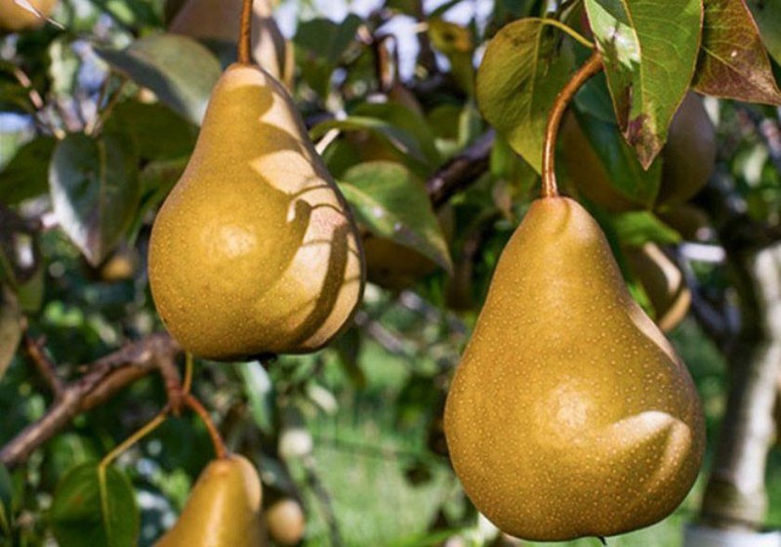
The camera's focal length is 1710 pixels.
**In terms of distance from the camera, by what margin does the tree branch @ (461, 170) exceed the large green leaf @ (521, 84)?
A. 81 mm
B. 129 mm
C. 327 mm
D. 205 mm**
B

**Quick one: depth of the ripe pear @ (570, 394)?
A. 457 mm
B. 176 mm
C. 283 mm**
A

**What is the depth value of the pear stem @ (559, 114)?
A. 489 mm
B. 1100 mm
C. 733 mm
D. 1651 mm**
A

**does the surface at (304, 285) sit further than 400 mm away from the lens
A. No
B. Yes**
B

